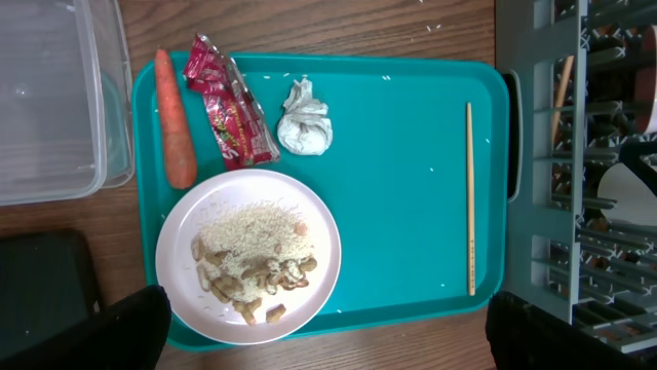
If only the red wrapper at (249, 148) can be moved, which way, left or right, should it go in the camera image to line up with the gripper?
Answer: right
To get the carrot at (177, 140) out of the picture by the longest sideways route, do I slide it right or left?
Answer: right
